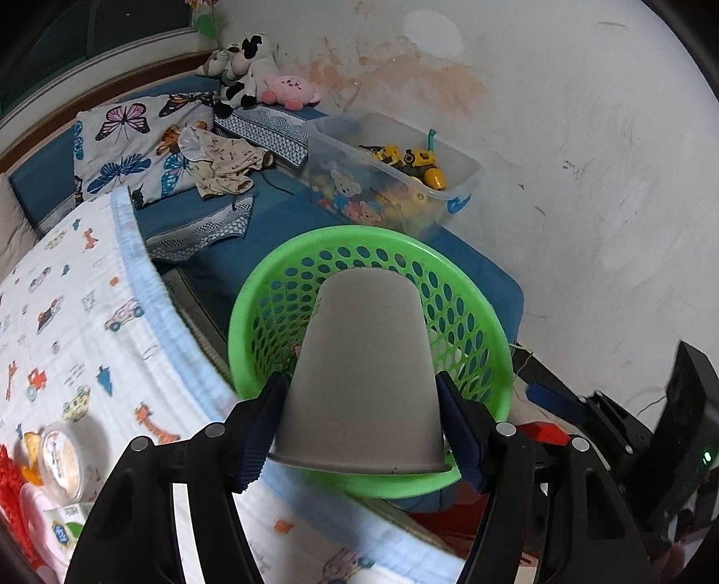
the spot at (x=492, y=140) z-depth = 60 cm
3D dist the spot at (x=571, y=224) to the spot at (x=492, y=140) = 32 cm
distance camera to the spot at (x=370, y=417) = 8 cm
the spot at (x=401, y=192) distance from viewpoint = 59 cm
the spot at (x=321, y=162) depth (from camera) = 67 cm
